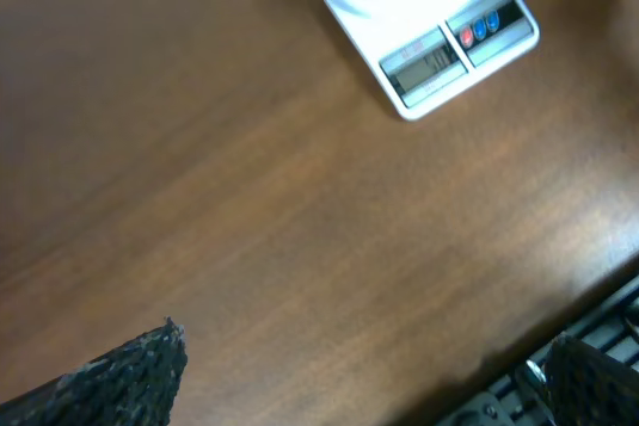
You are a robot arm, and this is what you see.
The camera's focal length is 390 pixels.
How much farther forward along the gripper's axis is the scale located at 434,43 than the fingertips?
32.1 cm

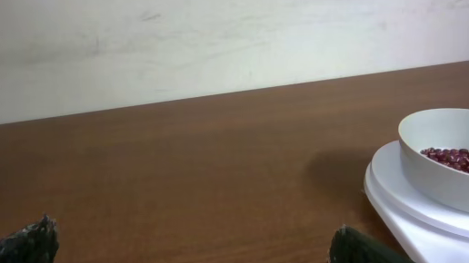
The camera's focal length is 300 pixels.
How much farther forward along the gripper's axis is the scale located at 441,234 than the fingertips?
11.6 cm

